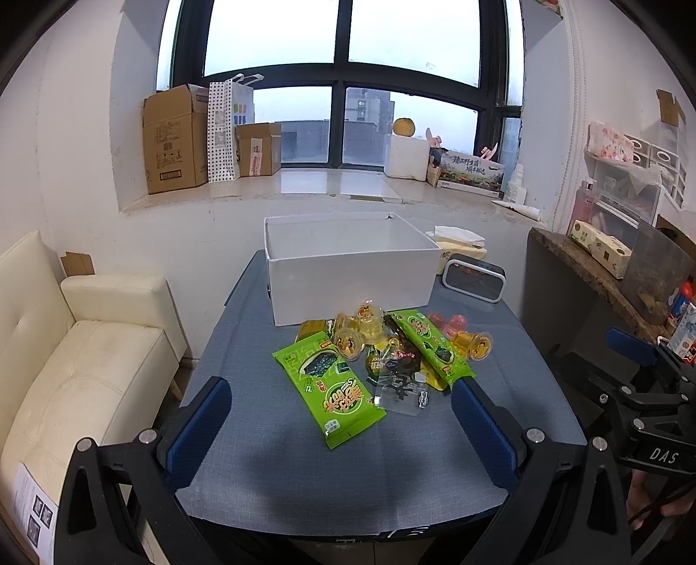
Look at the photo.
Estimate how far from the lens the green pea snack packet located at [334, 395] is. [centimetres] Around 30.1 centimetres
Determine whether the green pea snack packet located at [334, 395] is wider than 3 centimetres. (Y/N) Y
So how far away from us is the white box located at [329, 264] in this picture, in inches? Around 15.0 inches
